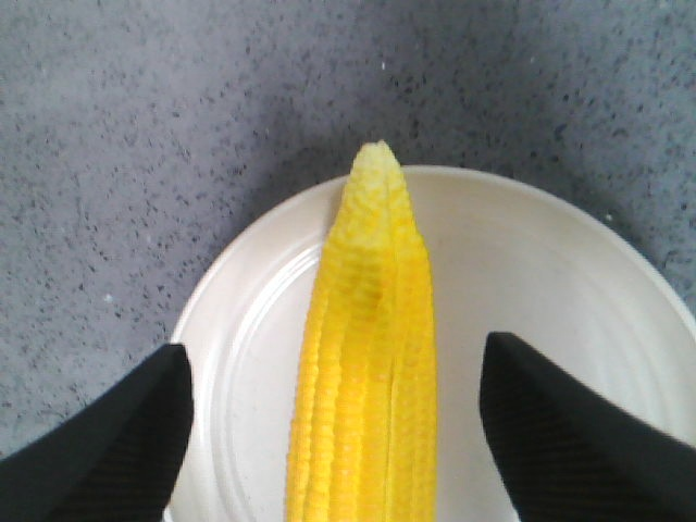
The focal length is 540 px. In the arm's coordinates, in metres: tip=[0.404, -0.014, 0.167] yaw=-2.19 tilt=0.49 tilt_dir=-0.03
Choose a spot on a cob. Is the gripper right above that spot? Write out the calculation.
Cob: pixel (361, 457)
Going straight down, the gripper lands at: (373, 341)
Gap right in the image ≈ -0.003 m
Gap up in the image ≈ -0.034 m
Image right, in the arm's axes = (cos(yaw), sin(yaw)) = (cos(-2.19), sin(-2.19)) = (-0.580, -0.814)
Image up, in the arm's axes = (-sin(yaw), cos(yaw)) = (0.814, -0.580)
Move = gap right · image right + gap up · image up = -0.003 · (-0.580, -0.814) + (-0.034) · (0.814, -0.580) = (-0.026, 0.022) m
Goal = tip + move = (0.404, -0.014) + (-0.026, 0.022) = (0.378, 0.008) m
Length of the move = √((-0.026)² + 0.022²) = 0.034 m
Lined up (within 0.02 m)? 0.034 ≥ 0.02, so no
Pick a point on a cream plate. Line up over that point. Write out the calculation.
Cream plate: pixel (525, 265)
Going straight down, the gripper lands at: (373, 341)
Gap right in the image ≈ 0.045 m
Gap up in the image ≈ 0.023 m
Image right, in the arm's axes = (cos(yaw), sin(yaw)) = (cos(-2.19), sin(-2.19)) = (-0.580, -0.814)
Image up, in the arm's axes = (-sin(yaw), cos(yaw)) = (0.814, -0.580)
Move = gap right · image right + gap up · image up = 0.045 · (-0.580, -0.814) + 0.023 · (0.814, -0.580) = (-0.007, -0.050) m
Goal = tip + move = (0.404, -0.014) + (-0.007, -0.050) = (0.397, -0.064) m
Length of the move = √((-0.007)² + (-0.050)²) = 0.050 m
Already lined up (within 0.02 m)? 0.050 ≥ 0.02, so no
